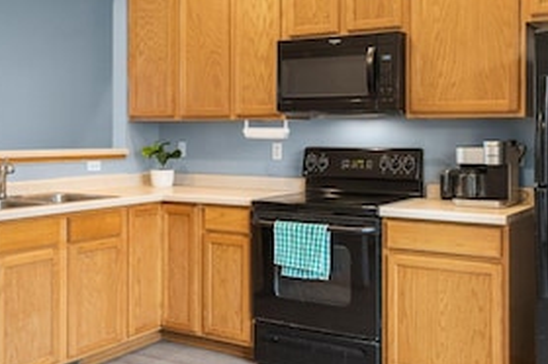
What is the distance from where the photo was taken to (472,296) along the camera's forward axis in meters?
3.02

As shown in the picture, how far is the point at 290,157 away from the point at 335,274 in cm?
111

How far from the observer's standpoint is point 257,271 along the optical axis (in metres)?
3.64

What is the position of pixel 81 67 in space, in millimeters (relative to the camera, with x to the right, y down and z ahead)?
(-1390, -832, 5032)

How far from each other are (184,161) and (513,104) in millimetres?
2374

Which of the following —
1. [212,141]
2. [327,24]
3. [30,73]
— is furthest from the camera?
[30,73]

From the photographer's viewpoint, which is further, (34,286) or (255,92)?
(255,92)

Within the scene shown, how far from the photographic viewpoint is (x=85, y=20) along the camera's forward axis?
5014 mm

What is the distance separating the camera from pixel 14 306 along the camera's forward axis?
323 cm

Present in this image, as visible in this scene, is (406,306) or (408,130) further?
(408,130)

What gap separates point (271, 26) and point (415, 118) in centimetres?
100

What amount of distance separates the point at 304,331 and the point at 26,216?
1.45m

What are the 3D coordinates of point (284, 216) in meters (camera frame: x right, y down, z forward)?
(0.06, 0.17, 3.52)

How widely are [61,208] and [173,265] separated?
845mm

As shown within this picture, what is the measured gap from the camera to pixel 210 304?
12.7 ft

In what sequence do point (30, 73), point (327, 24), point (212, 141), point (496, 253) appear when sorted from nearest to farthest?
point (496, 253) → point (327, 24) → point (212, 141) → point (30, 73)

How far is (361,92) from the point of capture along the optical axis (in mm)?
3560

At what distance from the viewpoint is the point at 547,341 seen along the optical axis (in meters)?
2.63

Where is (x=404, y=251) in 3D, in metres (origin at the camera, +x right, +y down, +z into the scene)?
(0.61, 0.32, 3.21)

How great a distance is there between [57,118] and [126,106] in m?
0.92

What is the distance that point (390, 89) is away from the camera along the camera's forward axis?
3.47 metres

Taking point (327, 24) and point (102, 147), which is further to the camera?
point (102, 147)

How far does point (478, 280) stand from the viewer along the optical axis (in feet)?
9.84
